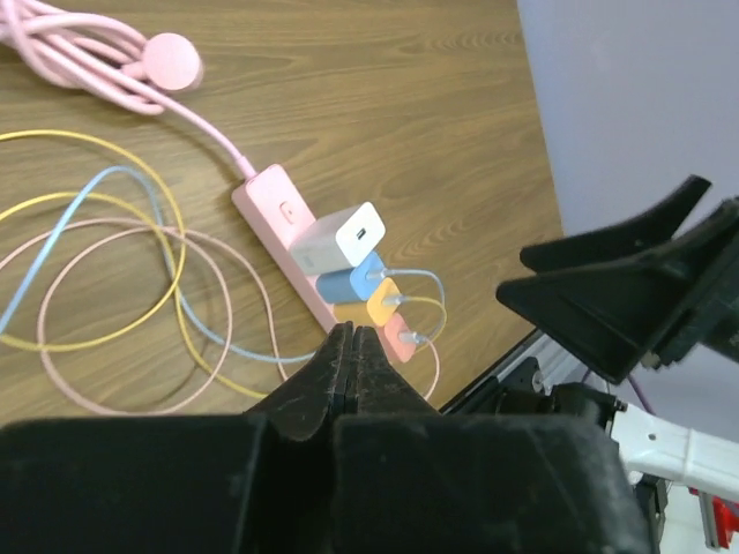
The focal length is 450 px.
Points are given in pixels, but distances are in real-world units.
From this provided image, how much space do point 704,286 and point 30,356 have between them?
0.372 metres

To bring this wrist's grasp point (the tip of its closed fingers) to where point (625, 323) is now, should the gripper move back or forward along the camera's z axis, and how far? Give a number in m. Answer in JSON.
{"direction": "forward", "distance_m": 0.078}

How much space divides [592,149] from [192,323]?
635 mm

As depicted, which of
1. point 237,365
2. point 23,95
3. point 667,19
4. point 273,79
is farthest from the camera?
point 667,19

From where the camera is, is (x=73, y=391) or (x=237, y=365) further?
(x=237, y=365)

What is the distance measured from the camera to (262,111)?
1.261 ft

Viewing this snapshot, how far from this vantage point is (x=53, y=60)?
26.6 cm

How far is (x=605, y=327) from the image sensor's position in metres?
0.233

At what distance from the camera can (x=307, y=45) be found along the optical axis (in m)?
0.416

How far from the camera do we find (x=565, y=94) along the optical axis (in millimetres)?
689

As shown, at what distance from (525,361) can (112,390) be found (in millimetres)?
520

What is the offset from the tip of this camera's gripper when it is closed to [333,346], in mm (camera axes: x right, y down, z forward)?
(-5, 1, -28)

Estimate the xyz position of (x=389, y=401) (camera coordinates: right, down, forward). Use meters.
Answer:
(0.003, 0.022, 0.084)

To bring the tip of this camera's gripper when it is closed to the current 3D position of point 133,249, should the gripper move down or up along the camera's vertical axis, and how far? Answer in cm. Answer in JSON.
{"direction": "up", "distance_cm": 4.0}

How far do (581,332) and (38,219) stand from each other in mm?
332

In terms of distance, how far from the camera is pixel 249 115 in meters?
0.377

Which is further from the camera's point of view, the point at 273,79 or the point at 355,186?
the point at 355,186

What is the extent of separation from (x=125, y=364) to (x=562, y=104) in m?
0.692

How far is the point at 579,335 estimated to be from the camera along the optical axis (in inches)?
9.50

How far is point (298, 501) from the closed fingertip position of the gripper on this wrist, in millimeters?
94

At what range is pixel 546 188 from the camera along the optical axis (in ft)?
2.297

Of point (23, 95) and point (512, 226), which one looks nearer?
point (23, 95)

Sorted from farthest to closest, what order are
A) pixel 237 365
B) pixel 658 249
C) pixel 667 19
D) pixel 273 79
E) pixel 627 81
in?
pixel 627 81 > pixel 667 19 > pixel 273 79 > pixel 237 365 > pixel 658 249

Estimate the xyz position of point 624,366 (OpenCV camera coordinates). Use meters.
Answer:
(0.129, 0.043, 0.230)

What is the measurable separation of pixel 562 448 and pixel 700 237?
0.217 meters

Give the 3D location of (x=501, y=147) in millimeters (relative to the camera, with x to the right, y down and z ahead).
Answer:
(178, -188, 620)

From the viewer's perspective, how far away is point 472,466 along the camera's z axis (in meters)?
0.032
